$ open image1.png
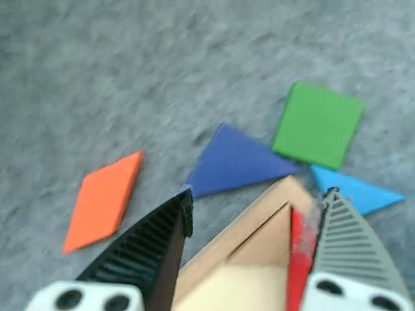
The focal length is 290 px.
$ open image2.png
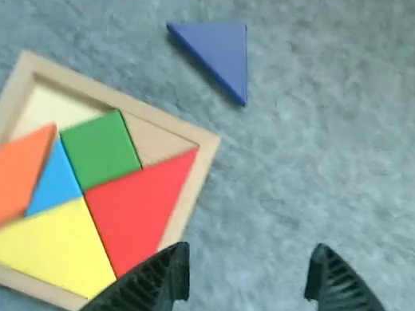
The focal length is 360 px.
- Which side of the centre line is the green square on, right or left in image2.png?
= left
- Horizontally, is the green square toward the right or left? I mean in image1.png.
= right
